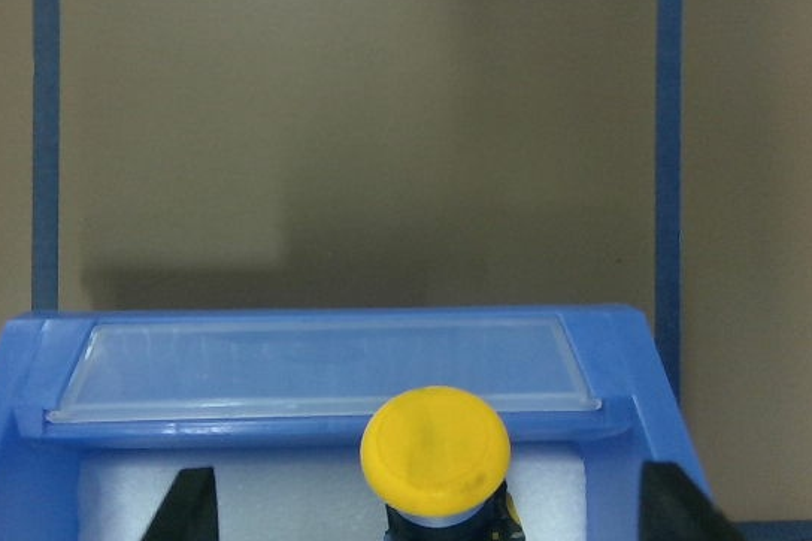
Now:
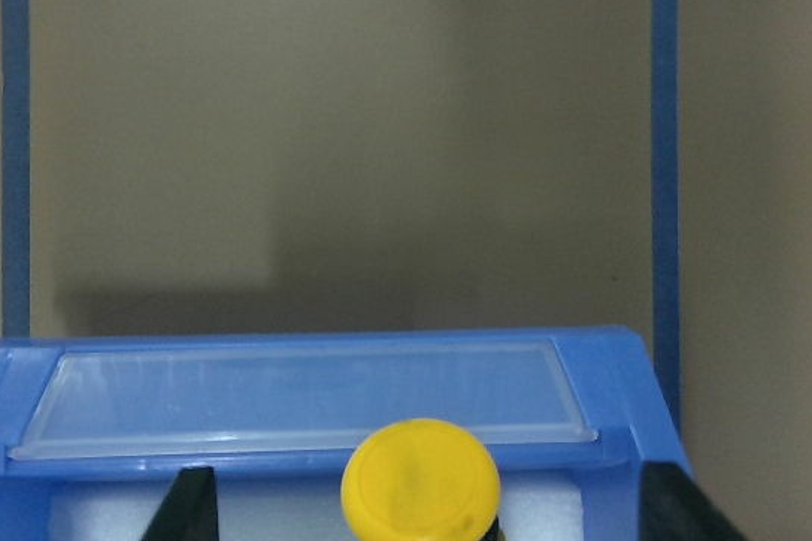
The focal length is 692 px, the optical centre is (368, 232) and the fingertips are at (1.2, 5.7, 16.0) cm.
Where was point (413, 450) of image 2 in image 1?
[428, 414]
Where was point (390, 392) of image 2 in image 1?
[405, 363]
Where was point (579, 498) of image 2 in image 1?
[583, 468]
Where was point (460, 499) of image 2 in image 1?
[473, 458]
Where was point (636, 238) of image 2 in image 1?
[639, 223]
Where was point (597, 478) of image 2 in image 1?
[600, 448]
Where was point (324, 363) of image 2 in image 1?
[343, 336]
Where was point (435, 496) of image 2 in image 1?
[449, 455]
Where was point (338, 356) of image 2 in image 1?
[355, 329]
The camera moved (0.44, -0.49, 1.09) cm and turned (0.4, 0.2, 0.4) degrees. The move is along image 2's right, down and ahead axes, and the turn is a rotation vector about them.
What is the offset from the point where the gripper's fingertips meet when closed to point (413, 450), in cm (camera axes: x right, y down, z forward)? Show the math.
Match in image 1: (428, 414)
Lens distortion: small
Corrected for the turn = (428, 414) rotated by (-0.4, -0.2, -0.4) degrees = (427, 419)
Disparity in y = 419 - 450 = -31 px
Pixels from centre = 419 - 232 = 187 px
Depth = (focal length · move down - pixels from centre · move ahead) / disparity = (692 · (-0.49) - 187 · 1.09) / (-31) = (-339.08 - 203.83) / (-31) = -542.91 / (-31) = 17.5 cm
Right of the camera = (x - centre x) · depth / focal length = (413 - 368) · 17.5 / 692 = 1.1 cm
Down from the camera = (y - centre y) · depth / focal length = (450 - 232) · 17.5 / 692 = 5.5 cm
Offset = (right, down, depth) - fingertips = (1.1, 5.5, 17.5) - (1.2, 5.7, 16.0) = (-0.1, -0.2, 1.5) cm
Would closing now pinch that exact spot? maybe
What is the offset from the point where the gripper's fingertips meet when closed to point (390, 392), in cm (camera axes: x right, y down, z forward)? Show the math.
Match in image 1: (405, 363)
Lens distortion: small
Corrected for the turn = (405, 363) rotated by (-0.4, -0.2, -0.4) degrees = (404, 368)
Disparity in y = 368 - 392 = -24 px
Pixels from centre = 368 - 232 = 136 px
Depth = (focal length · move down - pixels from centre · move ahead) / disparity = (692 · (-0.49) - 136 · 1.09) / (-24) = (-339.08 - 148.24) / (-24) = -487.32 / (-24) = 20.3 cm
Right of the camera = (x - centre x) · depth / focal length = (390 - 368) · 20.3 / 692 = 0.6 cm
Down from the camera = (y - centre y) · depth / focal length = (392 - 232) · 20.3 / 692 = 4.7 cm
Offset = (right, down, depth) - fingertips = (0.6, 4.7, 20.3) - (1.2, 5.7, 16.0) = (-0.6, -1.0, 4.3) cm
Would closing now pinch that exact spot? no
